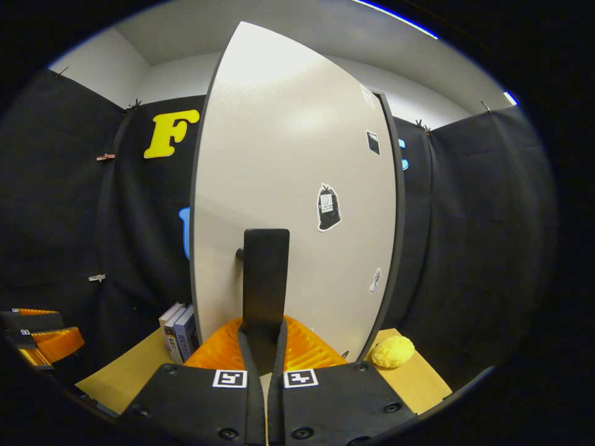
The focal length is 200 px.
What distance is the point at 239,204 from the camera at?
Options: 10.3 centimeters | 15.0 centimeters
15.0 centimeters
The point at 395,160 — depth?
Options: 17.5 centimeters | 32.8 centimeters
32.8 centimeters
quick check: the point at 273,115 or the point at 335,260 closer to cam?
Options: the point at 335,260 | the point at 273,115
the point at 273,115
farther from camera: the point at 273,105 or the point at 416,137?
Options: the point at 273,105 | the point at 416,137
the point at 416,137
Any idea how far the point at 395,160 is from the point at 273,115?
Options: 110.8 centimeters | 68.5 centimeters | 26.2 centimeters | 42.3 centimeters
26.2 centimeters
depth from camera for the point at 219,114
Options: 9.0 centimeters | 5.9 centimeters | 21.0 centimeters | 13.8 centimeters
13.8 centimeters
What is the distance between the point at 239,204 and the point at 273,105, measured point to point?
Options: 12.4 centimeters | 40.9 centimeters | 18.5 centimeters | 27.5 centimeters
12.4 centimeters
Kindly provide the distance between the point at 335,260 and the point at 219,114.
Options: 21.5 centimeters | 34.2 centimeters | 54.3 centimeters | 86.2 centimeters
21.5 centimeters
